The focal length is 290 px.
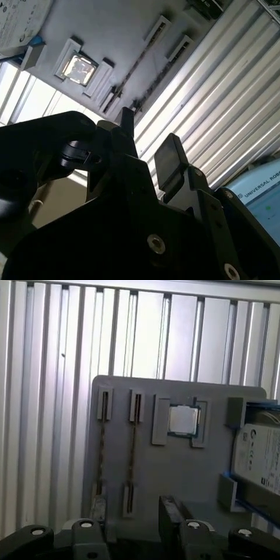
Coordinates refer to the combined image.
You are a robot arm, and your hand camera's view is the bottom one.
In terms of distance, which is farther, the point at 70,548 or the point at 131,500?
the point at 131,500

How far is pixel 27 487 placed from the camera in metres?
0.336

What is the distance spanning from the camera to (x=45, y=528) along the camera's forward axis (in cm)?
10.6

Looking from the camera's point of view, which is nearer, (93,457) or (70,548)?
(70,548)

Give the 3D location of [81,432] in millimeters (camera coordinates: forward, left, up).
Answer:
(339, 70, -16)

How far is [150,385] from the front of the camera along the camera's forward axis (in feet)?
1.104

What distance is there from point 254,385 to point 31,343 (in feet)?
0.881

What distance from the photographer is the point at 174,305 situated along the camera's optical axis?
0.341m

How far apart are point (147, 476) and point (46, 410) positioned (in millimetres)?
144

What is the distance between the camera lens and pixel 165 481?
0.347m

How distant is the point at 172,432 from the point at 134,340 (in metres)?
0.117

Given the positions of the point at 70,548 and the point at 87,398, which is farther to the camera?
the point at 87,398

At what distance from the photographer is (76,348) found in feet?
1.089

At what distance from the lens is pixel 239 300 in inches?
13.77

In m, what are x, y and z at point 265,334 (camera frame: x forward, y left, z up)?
(0.356, -0.147, 0.102)

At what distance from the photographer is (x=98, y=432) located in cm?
33.3

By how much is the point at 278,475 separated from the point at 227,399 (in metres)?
0.112
